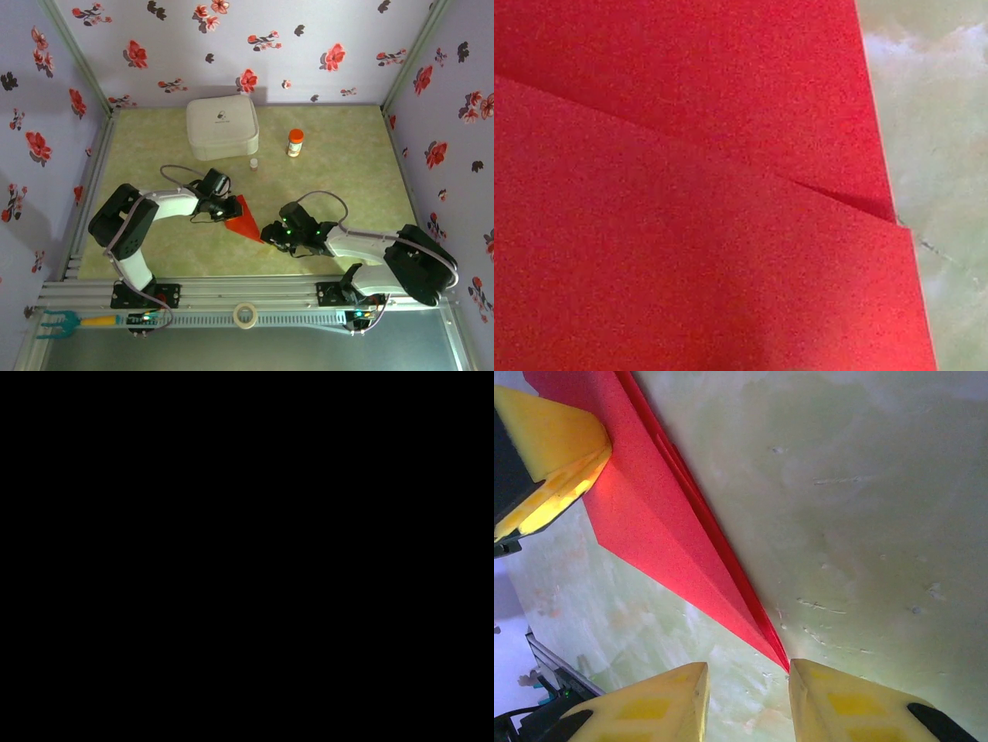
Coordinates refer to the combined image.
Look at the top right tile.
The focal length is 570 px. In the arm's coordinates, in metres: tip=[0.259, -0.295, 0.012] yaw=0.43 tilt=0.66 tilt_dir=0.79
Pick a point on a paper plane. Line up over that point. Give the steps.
Paper plane: pixel (616, 199)
Spot straight below the gripper: (753, 362)
Offset right in the image ≈ -0.024 m
Offset up in the image ≈ 0.034 m
Image right, in the arm's axes = (cos(yaw), sin(yaw)) = (cos(0.43), sin(0.43)) = (0.909, 0.417)
Image up, in the arm's axes = (-sin(yaw), cos(yaw)) = (-0.417, 0.909)
Move = offset right · image right + offset up · image up = -0.024 · (0.909, 0.417) + 0.034 · (-0.417, 0.909) = (-0.036, 0.021) m
Goal = tip + move = (0.259, -0.295) + (-0.036, 0.021) = (0.223, -0.274) m
Distance to move = √((-0.036)² + 0.021²) = 0.042 m
Lined up to begin with (within 0.02 m)? 0.042 ≥ 0.02, so no
